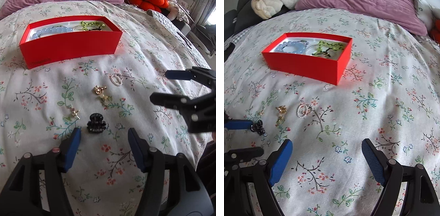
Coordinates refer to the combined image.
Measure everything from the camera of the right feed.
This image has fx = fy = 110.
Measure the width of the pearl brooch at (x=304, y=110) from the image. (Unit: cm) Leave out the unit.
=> 2.7
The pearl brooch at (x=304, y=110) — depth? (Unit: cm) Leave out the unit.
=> 16.9
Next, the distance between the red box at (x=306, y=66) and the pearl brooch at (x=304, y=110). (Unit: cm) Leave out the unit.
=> 8.0
